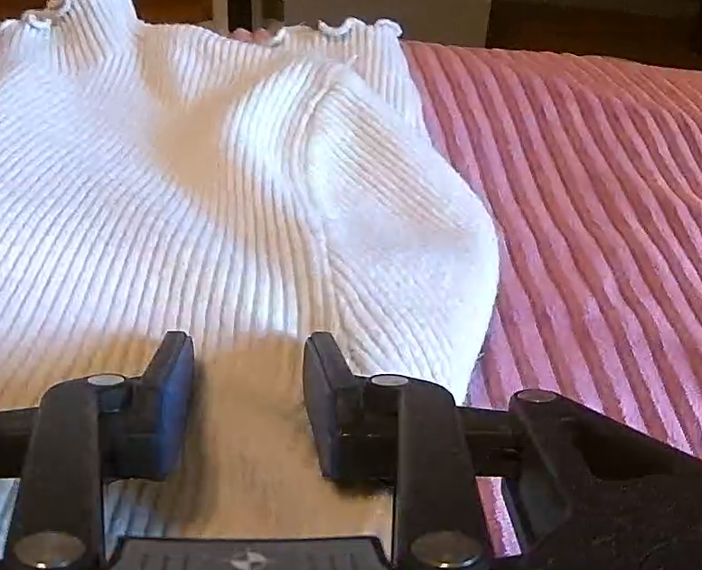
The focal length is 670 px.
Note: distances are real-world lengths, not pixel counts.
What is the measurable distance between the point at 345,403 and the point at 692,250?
0.189 meters

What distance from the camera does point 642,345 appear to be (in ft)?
0.656

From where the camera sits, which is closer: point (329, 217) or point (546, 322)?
point (329, 217)

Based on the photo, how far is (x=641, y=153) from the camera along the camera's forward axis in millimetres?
278

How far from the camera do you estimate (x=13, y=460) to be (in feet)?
0.262

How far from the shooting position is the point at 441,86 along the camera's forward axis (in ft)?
1.015

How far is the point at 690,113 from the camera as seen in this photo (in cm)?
30.7

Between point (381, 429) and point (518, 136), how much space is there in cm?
21.3

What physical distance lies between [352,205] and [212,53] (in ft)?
0.319

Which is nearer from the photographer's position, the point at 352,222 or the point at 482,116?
the point at 352,222

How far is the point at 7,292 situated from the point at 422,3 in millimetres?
1161

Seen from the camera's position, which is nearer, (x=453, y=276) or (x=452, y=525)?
(x=452, y=525)

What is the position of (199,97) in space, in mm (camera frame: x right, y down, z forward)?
(-49, -60, 208)

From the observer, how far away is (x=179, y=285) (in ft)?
0.460

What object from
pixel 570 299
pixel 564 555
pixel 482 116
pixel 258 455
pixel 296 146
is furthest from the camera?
pixel 482 116

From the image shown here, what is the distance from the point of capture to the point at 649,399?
0.186 metres

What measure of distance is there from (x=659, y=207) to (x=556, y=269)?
6.5 centimetres

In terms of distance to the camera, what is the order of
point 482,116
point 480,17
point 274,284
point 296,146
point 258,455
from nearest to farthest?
point 258,455, point 274,284, point 296,146, point 482,116, point 480,17

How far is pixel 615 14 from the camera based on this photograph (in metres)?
1.561

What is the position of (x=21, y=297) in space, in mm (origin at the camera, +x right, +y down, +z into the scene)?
(-68, 4, 128)

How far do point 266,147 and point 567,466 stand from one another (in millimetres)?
133

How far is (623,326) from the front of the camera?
0.206 meters

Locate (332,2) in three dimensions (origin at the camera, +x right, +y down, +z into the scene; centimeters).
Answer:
(-2.4, -51.0, 114.7)
